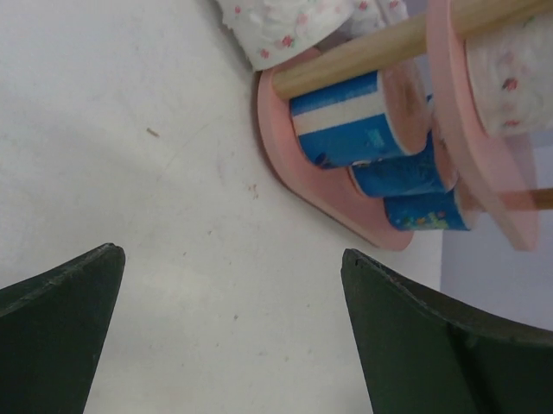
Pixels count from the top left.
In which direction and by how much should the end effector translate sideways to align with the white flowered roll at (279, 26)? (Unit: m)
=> right: 0.034 m
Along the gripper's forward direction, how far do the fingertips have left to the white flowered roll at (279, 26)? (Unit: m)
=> approx. 0.250 m
